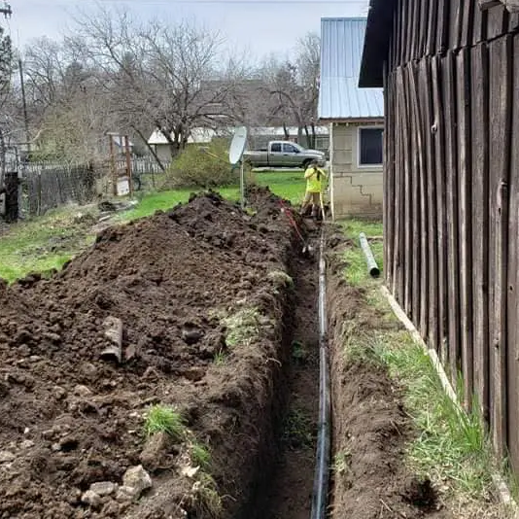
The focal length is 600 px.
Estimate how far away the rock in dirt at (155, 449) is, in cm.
410.2
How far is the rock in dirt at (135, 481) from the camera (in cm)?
380.7
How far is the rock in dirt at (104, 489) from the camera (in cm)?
368.8
